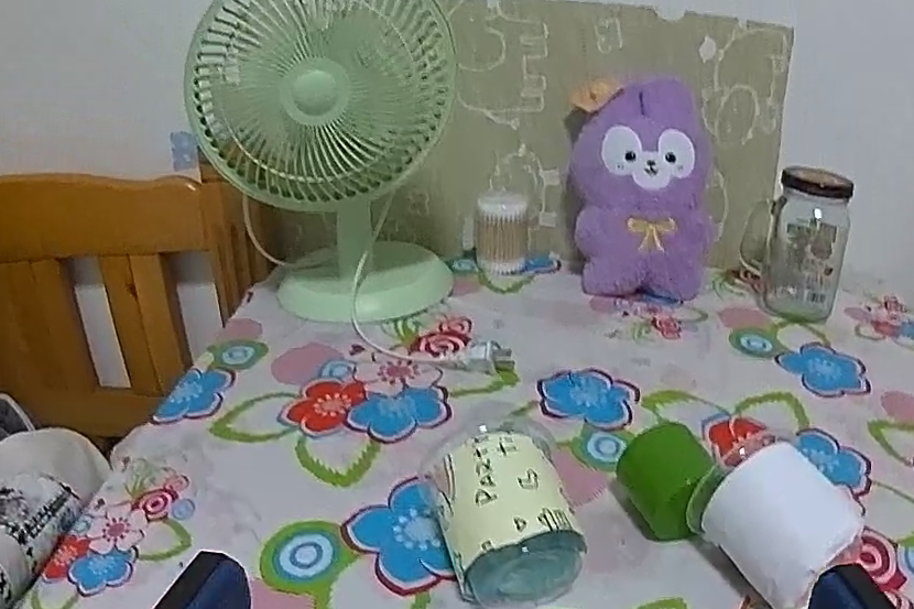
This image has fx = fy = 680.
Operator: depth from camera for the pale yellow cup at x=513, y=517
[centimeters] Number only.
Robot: 29.7
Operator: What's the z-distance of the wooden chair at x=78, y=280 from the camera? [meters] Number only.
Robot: 0.731
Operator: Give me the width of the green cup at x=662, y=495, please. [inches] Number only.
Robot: 2.0
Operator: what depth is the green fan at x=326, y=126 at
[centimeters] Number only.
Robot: 47.0
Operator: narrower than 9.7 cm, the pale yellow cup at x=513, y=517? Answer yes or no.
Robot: yes
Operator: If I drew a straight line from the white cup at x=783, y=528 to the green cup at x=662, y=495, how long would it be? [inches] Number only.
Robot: 2.8
